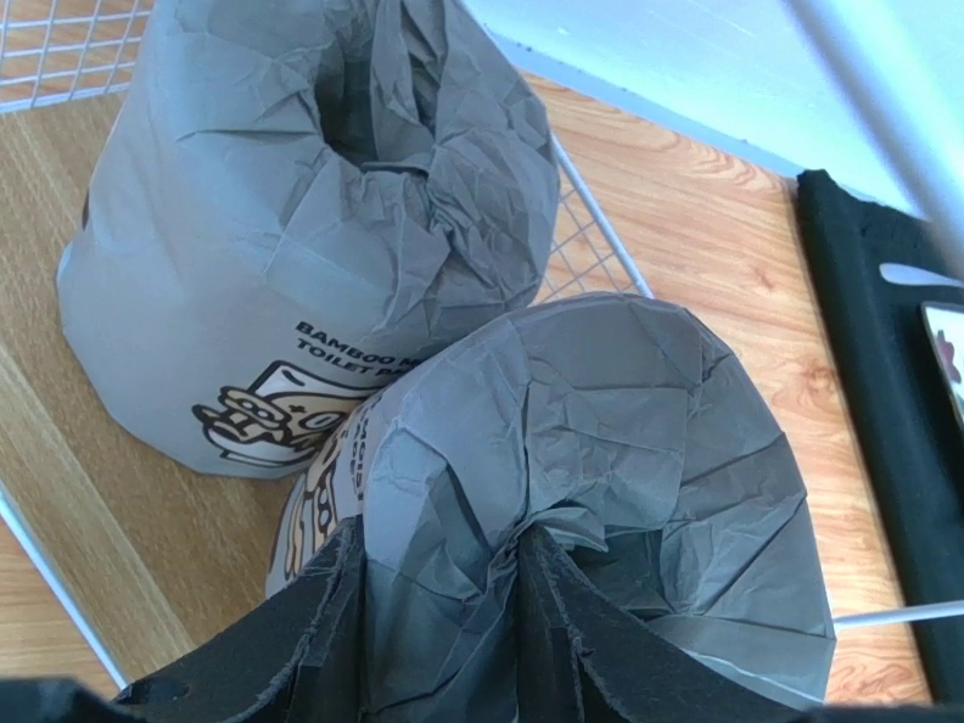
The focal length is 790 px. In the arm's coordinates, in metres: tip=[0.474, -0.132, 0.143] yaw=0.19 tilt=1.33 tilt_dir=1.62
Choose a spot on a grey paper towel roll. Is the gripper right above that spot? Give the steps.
Grey paper towel roll: at (321, 202)
Spot straight below the gripper: (445, 546)
Offset right in the image ~ -0.032 m
Offset up in the image ~ 0.064 m
Image right, in the arm's axes = (cos(yaw), sin(yaw)) = (cos(0.19), sin(0.19)) = (0.982, 0.189)
Image up, in the arm's axes = (-sin(yaw), cos(yaw)) = (-0.189, 0.982)
Move = offset right * image right + offset up * image up = -0.032 * (0.982, 0.189) + 0.064 * (-0.189, 0.982) = (-0.044, 0.057) m
Target = tip + move = (0.474, -0.132) + (-0.044, 0.057) = (0.430, -0.075) m
Distance to move = sqrt((-0.044)**2 + 0.057**2) = 0.072 m
Lined up (within 0.02 m)? 0.072 >= 0.02, so no
